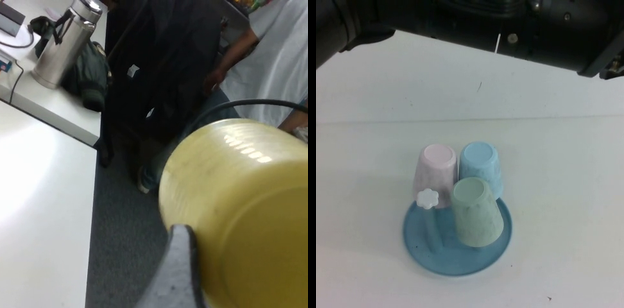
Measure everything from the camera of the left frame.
From where the picture was taken, point x=84, y=174 is about 84.6 centimetres away.
The picture puts point x=56, y=111 at a depth of 95.4 centimetres.
Point x=121, y=192 is at a depth of 200.4 centimetres.
In this image, the depth of point x=58, y=66 is roughly 99.9 centimetres.
Between point x=247, y=250 and point x=136, y=150, the one that lies farther from the camera is point x=136, y=150.
From the look of it, point x=21, y=133 is 81.6 centimetres from the camera.
The estimated distance from point x=56, y=111 to point x=136, y=150 is 140.5 centimetres.
